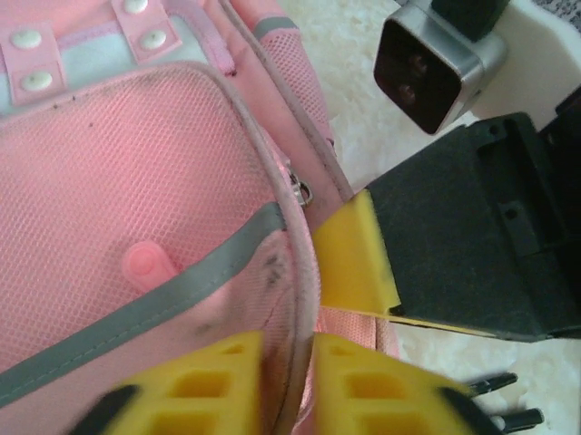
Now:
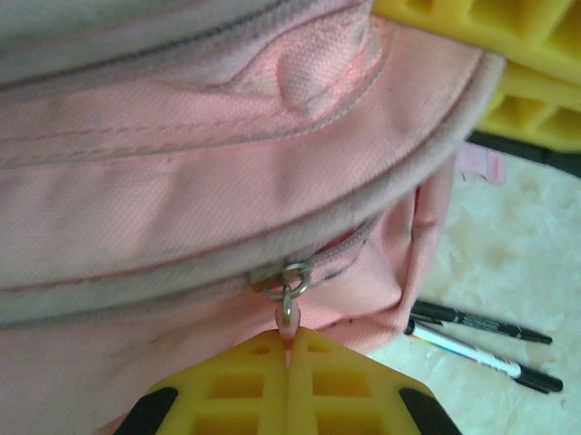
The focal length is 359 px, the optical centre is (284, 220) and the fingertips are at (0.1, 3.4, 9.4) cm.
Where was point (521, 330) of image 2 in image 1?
[489, 382]
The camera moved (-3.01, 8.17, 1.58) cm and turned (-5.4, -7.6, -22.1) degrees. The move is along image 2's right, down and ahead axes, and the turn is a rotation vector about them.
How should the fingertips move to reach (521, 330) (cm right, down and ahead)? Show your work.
Same point in image 1: (489, 382)
Lens distortion: small
With the camera's turn undone = (489, 382) rotated by (5.4, 7.6, 22.1) degrees = (470, 429)
Parallax in y = 429 - 330 = 99 px
Pixels from centre = 429 - 220 = 209 px
Depth = (focal length * move down - pixels from centre * move ahead) / parallax = (359 * 8.17 - 209 * 1.58) / 99 = (2933.03 - 330.22) / 99 = 2602.81 / 99 = 26.3 cm
Right of the camera ≈ 17.6 cm
Down from the camera ≈ 8.2 cm
Offset = (right, down, depth) - fingertips = (17.6, 8.2, 26.3) - (0.1, 3.4, 9.4) = (17.5, 4.8, 16.9) cm
If I closed now, would that point be between the fingertips? no
